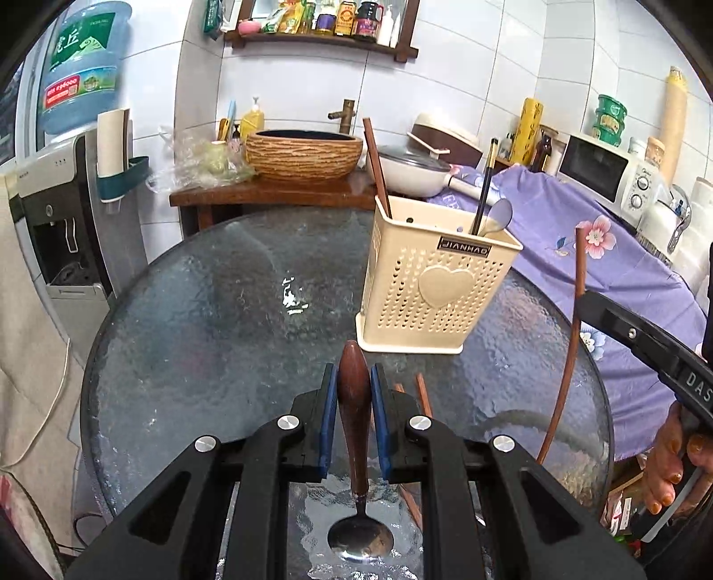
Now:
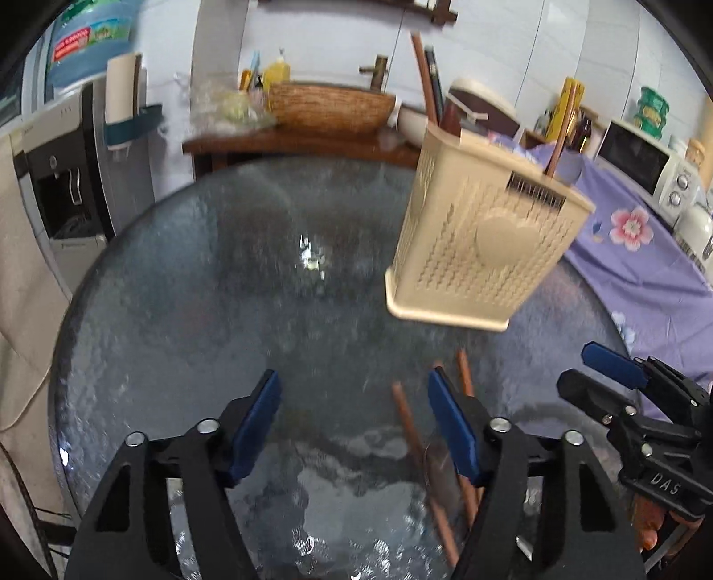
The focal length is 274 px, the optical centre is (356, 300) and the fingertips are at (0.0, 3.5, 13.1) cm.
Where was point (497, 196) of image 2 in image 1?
[431, 254]
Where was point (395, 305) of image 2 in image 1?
[364, 342]
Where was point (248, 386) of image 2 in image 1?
[252, 417]
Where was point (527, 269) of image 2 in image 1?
[468, 304]
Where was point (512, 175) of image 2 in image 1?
[441, 238]
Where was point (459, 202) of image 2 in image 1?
[402, 261]
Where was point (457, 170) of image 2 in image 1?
[397, 239]
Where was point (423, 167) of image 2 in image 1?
[374, 235]
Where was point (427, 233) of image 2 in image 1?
[381, 286]
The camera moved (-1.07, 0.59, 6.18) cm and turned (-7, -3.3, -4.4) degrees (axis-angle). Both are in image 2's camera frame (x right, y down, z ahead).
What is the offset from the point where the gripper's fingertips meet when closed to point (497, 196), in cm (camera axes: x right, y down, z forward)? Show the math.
Match in image 1: (431, 254)
Lens distortion: too large to triangulate
Depth ≈ 15.2 cm
Right of the camera ≈ 9.2 cm
Down from the camera ≈ -6.7 cm
Offset = (right, down, depth) - fingertips = (9.2, -6.7, 15.2) - (0.0, 3.5, 13.1) = (9.2, -10.2, 2.1) cm
Between the fingers? no
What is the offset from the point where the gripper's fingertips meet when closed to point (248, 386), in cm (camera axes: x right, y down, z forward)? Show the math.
Match in image 1: (252, 417)
Lens distortion: too large to triangulate
Depth ≈ 17.5 cm
Right of the camera ≈ -7.5 cm
Down from the camera ≈ 6.1 cm
Offset = (right, down, depth) - fingertips = (-7.5, 6.1, 17.5) - (0.0, 3.5, 13.1) = (-7.5, 2.6, 4.4) cm
Between the fingers? no
